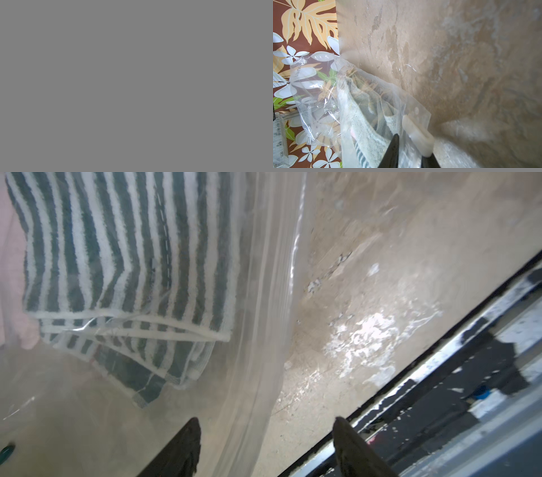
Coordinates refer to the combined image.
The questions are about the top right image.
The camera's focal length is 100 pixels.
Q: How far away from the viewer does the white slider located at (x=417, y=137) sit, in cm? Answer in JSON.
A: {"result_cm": 7.6}
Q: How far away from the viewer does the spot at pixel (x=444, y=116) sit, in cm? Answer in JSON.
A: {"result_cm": 8.4}
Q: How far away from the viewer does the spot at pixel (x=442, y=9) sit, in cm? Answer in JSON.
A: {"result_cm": 6.6}
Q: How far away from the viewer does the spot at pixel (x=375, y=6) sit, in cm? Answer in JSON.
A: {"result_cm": 13.0}
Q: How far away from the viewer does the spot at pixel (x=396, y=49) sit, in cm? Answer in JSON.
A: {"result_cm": 11.6}
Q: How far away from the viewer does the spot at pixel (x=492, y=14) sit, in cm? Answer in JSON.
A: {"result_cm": 4.9}
